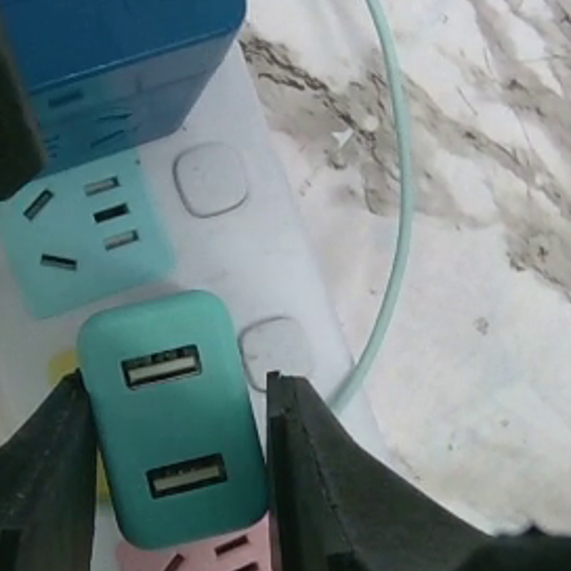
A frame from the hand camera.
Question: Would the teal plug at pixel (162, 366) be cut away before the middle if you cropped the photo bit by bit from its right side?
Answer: no

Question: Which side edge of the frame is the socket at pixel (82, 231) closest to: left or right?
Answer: left

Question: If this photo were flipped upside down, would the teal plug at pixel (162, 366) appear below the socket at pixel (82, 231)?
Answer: no

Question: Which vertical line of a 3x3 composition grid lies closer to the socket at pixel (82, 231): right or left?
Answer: left

